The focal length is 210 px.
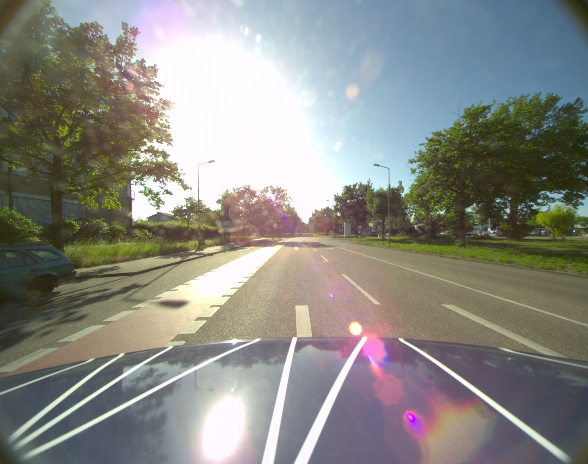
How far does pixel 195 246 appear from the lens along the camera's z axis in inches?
797

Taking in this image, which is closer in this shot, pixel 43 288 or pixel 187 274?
pixel 43 288

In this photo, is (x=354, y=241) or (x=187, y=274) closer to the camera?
(x=187, y=274)

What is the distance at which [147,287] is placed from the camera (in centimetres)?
696

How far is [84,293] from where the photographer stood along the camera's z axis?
253 inches

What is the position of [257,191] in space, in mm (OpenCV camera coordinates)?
(-8551, -9610, 46565)

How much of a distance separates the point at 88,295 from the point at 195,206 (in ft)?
55.0

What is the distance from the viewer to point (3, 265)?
541 cm

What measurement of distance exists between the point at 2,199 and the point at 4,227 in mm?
7586

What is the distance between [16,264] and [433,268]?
14179 millimetres

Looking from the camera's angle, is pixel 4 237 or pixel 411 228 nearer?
pixel 4 237

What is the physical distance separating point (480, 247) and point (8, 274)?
80.9 feet

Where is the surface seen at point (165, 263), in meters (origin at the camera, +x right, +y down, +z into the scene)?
(-7.33, 1.64, 11.70)

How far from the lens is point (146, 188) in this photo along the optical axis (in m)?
14.9

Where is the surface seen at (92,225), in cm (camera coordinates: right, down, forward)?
(-1718, -74, 1751)

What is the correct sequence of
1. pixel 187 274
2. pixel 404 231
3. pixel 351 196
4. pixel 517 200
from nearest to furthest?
pixel 187 274
pixel 517 200
pixel 351 196
pixel 404 231

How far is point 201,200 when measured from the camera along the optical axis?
22057 mm

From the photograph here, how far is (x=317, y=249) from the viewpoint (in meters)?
19.3

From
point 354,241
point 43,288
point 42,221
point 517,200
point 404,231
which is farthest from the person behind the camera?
point 404,231

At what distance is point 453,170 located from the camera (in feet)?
42.2

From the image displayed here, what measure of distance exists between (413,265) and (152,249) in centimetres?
1642

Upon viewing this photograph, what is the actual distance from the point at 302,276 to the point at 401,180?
24.2 metres

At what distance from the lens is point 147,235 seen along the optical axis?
21846 millimetres
